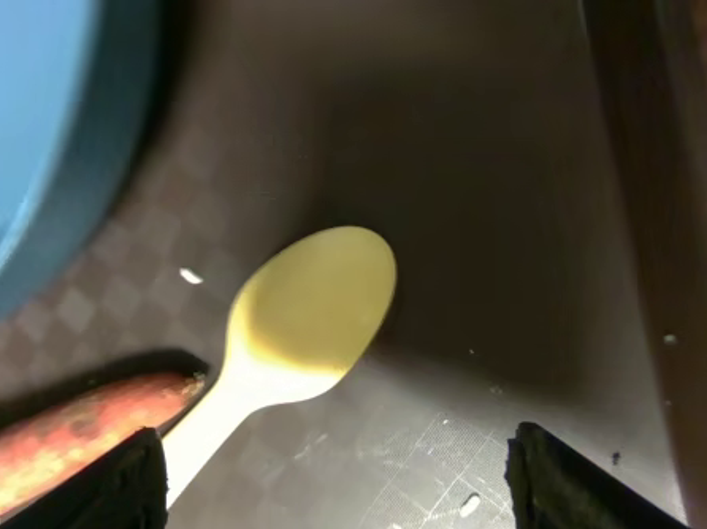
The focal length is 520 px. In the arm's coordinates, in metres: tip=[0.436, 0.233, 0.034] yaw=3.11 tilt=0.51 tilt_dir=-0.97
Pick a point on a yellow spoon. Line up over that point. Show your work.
Yellow spoon: at (313, 300)
Where the gripper would land: (377, 414)
Error right in the image ≈ -0.015 m
Error up in the image ≈ 0.030 m
Image right, in the arm's axes = (cos(yaw), sin(yaw)) = (cos(3.11), sin(3.11)) = (-1.000, 0.032)
Image up, in the arm's axes = (-sin(yaw), cos(yaw)) = (-0.032, -1.000)
Move = error right × image right + error up × image up = -0.015 × (-1.000, 0.032) + 0.030 × (-0.032, -1.000) = (0.014, -0.030) m
Target = tip + move = (0.436, 0.233) + (0.014, -0.030) = (0.450, 0.203) m
Distance to move = √(0.014² + (-0.030)²) = 0.033 m
Lined up already (within 0.02 m)? 0.033 ≥ 0.02, so no
